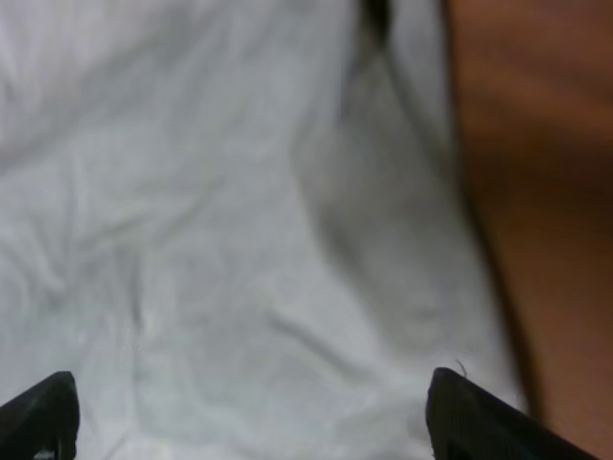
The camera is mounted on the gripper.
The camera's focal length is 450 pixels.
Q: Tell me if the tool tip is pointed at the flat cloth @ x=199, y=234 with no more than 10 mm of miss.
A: Nope
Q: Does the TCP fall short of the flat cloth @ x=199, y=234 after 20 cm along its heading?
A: Nope
